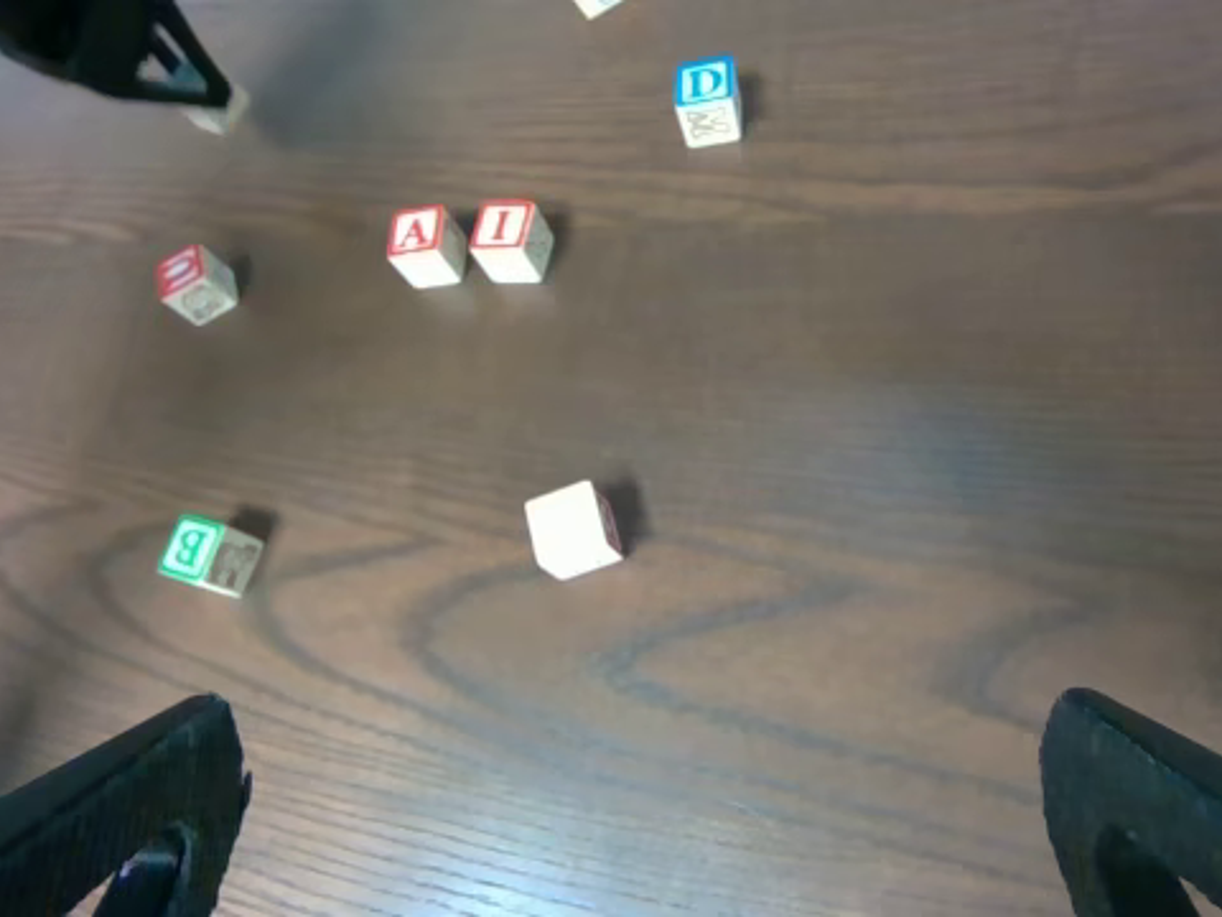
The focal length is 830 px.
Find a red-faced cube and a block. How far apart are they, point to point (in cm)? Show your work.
Red-faced cube: at (197, 291), depth: about 47.6 cm
Block: at (571, 518), depth: about 34.8 cm
Gap in the image plane: about 25.6 cm
Depth gap = 47.6 - 34.8 = 12.8 cm
Distance = sqrt(gap in the image plane^2 + depth gap^2) = sqrt(25.6^2 + 12.8^2) = 28.6 cm
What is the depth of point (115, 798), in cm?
7.7
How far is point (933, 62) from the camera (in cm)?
42.1
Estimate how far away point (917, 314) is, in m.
0.371
